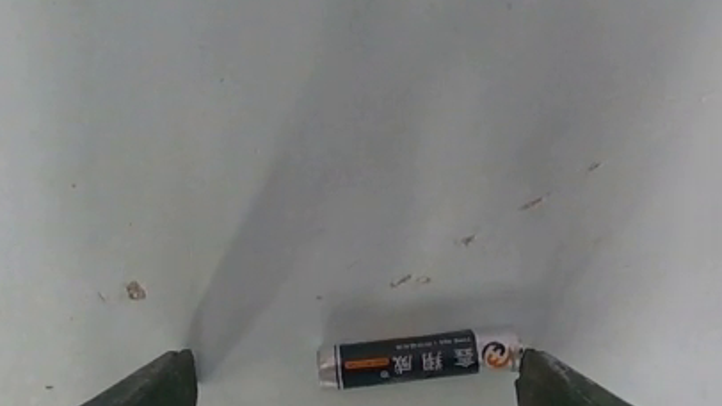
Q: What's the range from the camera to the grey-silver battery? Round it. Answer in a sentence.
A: Seen from the camera, the grey-silver battery lies at a depth of 15 centimeters.
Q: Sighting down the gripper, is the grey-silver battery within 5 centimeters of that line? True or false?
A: True.
